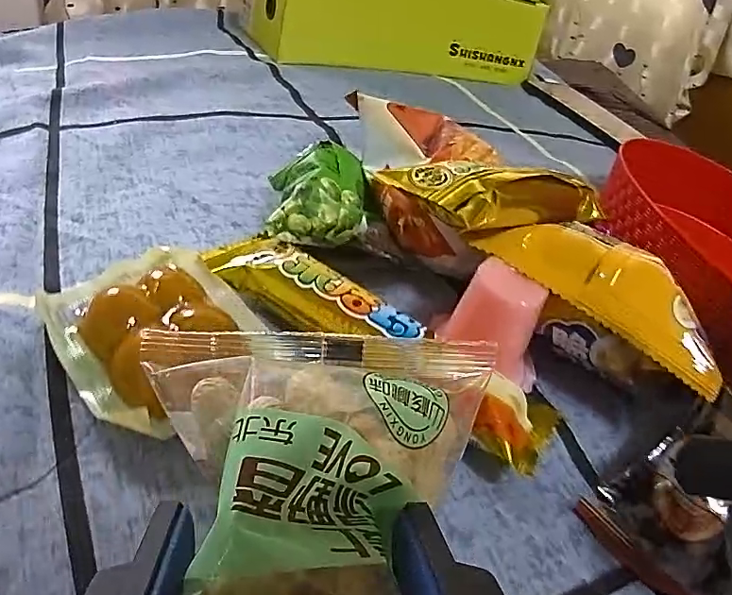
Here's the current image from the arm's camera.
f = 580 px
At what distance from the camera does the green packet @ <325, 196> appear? 0.224 meters
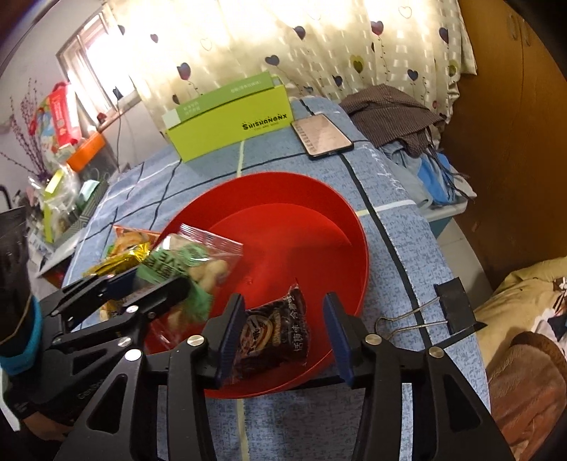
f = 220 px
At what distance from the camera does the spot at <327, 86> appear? 0.613 meters
